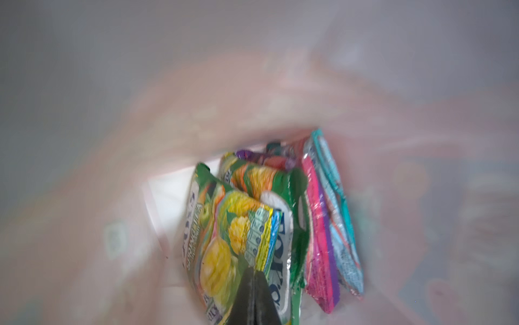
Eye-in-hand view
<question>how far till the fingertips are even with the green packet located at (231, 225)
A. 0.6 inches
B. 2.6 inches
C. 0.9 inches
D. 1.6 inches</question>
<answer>B. 2.6 inches</answer>
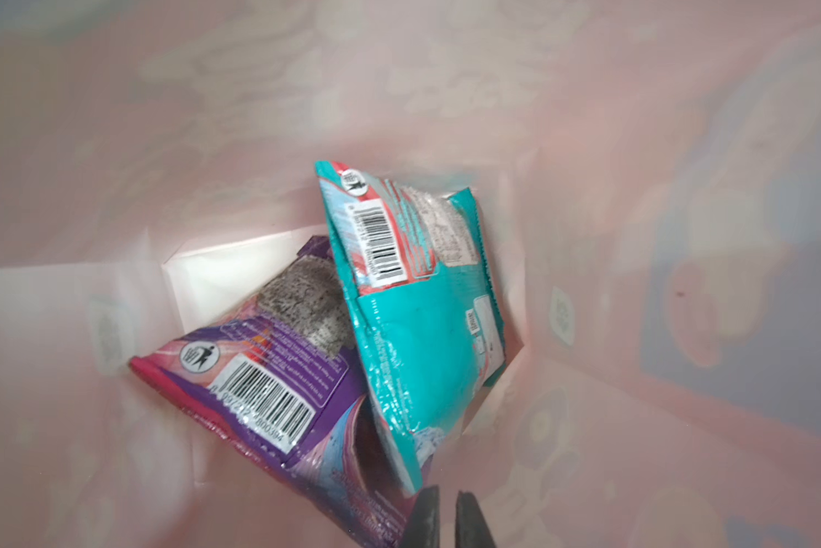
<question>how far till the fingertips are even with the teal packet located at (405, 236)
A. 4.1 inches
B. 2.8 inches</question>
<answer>A. 4.1 inches</answer>
